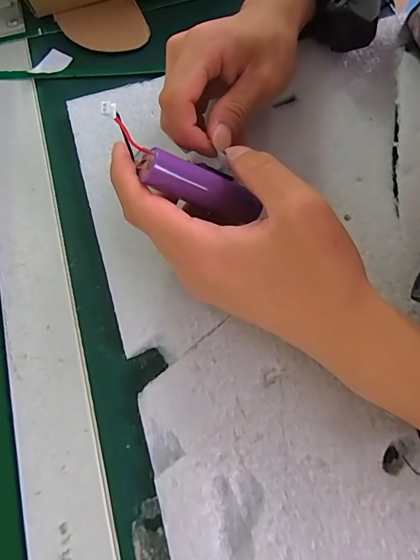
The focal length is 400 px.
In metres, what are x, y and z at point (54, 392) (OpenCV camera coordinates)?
(-0.084, 0.055, 0.248)

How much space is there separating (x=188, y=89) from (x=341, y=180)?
0.123 meters

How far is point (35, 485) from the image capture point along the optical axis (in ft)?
0.791

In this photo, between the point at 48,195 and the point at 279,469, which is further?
the point at 48,195

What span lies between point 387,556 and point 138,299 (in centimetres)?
16.9

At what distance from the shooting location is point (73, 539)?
0.237 meters

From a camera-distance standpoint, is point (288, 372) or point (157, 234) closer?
point (157, 234)

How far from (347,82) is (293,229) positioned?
0.169 meters

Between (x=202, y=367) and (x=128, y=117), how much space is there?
0.549ft

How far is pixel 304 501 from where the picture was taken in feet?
0.745

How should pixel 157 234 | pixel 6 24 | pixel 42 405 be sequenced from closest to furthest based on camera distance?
pixel 157 234 → pixel 42 405 → pixel 6 24

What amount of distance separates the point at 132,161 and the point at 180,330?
0.325 ft

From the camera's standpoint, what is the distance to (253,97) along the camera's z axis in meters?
0.204

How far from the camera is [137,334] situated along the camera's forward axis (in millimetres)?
241

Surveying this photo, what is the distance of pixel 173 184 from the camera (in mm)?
189

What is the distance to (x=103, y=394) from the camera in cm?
24.7

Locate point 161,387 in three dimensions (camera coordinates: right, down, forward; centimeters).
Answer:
(-2.5, 5.0, 23.5)

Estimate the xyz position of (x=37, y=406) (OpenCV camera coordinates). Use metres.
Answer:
(-0.093, 0.061, 0.247)

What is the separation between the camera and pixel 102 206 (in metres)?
0.253

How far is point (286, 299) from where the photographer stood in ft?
0.599

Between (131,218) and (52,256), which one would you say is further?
(52,256)

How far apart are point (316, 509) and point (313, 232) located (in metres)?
0.137

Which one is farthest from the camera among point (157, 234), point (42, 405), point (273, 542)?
point (42, 405)
